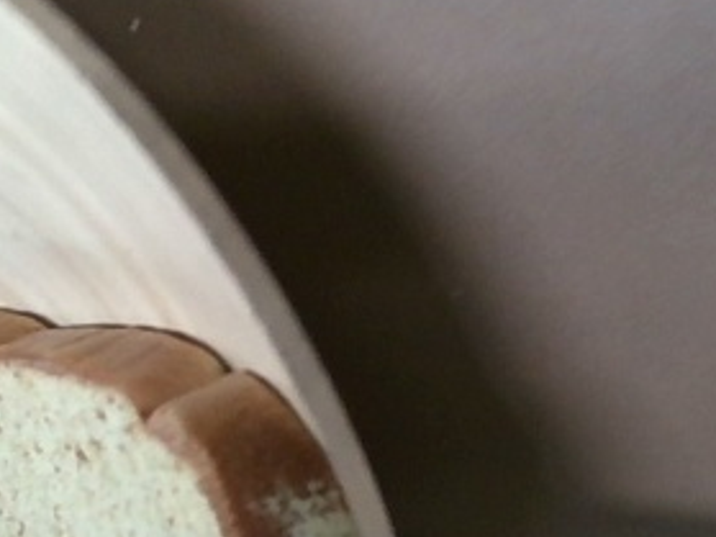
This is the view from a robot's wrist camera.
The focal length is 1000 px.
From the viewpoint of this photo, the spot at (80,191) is 17cm away.
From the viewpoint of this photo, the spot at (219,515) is 13cm away.
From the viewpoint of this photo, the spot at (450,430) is 18cm away.
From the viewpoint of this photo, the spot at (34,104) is 17cm away.
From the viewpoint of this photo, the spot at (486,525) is 18cm away.
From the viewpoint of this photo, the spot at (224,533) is 13cm away.
